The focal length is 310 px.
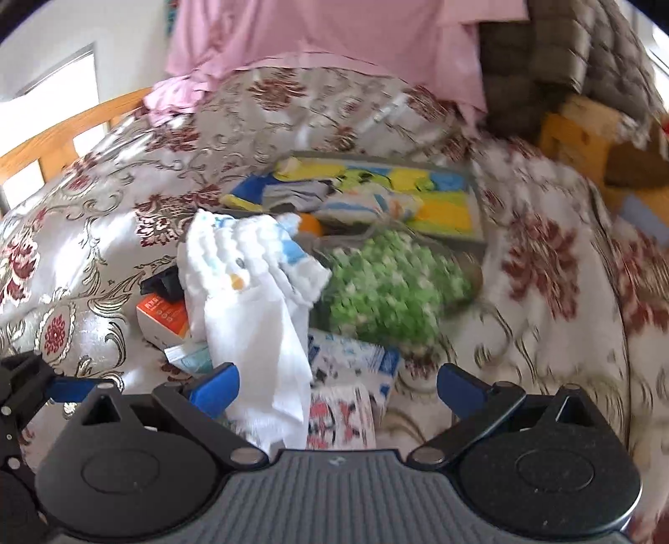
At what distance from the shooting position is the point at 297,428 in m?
0.172

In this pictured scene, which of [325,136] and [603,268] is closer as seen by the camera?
[603,268]

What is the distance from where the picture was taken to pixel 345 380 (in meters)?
0.227

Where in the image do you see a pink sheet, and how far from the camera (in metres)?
(334, 37), 0.774 metres

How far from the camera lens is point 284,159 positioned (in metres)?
0.562

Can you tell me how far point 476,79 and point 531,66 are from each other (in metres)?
0.163

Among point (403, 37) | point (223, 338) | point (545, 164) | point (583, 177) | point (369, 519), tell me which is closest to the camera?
point (369, 519)

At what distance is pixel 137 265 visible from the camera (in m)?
0.332

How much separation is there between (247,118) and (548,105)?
27.95 inches

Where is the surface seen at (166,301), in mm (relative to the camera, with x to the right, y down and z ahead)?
(-155, 10, 248)

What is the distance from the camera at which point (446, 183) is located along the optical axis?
0.512 meters

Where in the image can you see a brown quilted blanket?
(556, 55)

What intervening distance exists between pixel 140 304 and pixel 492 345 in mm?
327

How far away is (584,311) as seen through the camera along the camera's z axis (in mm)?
246

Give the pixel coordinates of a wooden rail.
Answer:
(62, 142)

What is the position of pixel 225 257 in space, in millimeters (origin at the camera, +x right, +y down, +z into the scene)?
(-92, -28, 241)

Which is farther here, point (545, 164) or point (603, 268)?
point (545, 164)

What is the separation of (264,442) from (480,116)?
816 millimetres

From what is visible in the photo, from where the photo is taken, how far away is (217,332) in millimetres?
203

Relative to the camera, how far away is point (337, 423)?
20.0 cm
